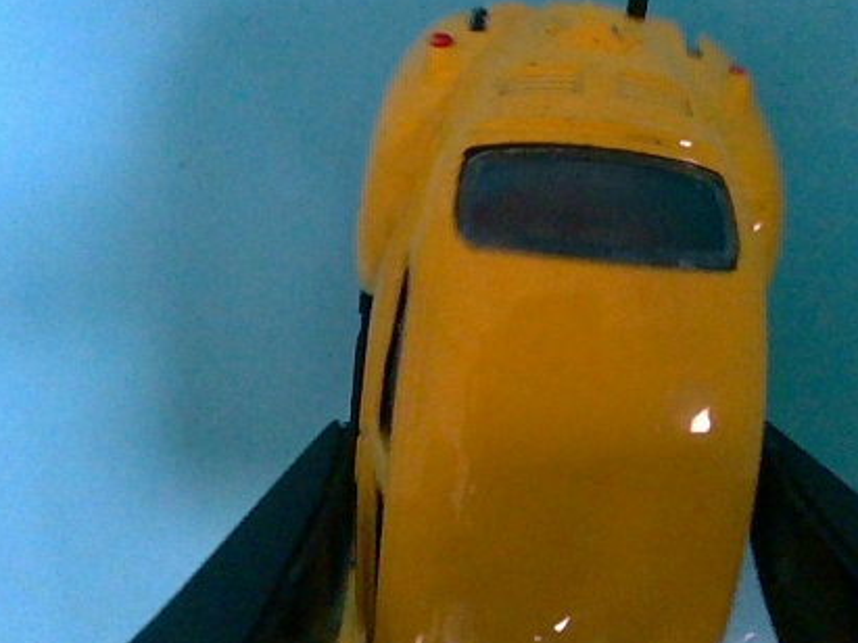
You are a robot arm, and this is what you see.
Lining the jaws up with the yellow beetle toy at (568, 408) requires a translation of 0.1 centimetres right and 1.9 centimetres up.
